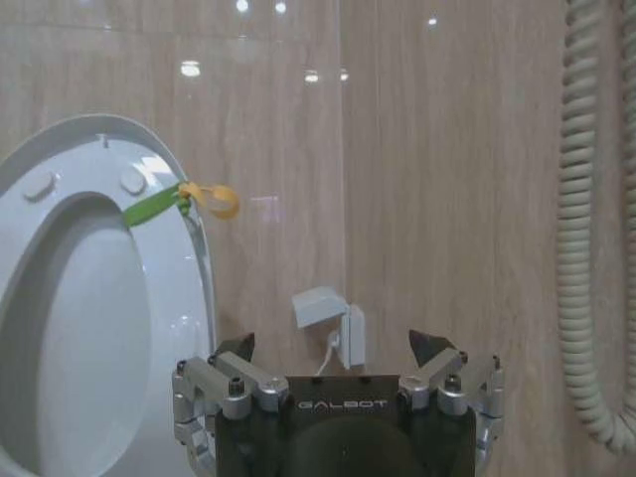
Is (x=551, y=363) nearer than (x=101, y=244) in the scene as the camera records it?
Yes

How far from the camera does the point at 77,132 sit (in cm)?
54.0

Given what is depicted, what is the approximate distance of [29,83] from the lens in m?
0.733

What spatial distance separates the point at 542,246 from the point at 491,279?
0.070 m

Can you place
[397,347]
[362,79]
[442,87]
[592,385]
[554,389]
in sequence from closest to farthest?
[592,385] < [554,389] < [442,87] < [397,347] < [362,79]

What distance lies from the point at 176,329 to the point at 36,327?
223 millimetres

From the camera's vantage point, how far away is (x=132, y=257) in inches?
20.55

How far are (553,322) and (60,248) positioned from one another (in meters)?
0.654

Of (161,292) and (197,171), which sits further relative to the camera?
(197,171)

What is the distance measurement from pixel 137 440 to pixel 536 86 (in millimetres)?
573

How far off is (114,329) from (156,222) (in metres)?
0.147

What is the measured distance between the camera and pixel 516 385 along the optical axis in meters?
0.321

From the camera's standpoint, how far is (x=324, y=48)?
862 millimetres

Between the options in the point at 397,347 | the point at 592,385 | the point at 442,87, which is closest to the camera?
the point at 592,385

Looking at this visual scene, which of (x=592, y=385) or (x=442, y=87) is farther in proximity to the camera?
(x=442, y=87)

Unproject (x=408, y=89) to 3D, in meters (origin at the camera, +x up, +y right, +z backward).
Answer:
(0.193, 0.144, -0.534)

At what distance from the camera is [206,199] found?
0.510 meters

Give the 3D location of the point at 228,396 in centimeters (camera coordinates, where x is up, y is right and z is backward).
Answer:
(-4.9, -4.0, -13.9)

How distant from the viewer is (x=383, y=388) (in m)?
0.153

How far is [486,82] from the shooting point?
0.361 meters

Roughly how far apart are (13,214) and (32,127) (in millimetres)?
369

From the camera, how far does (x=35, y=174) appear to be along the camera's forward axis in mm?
489

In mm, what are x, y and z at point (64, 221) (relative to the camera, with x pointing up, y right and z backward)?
(28, -404, -501)
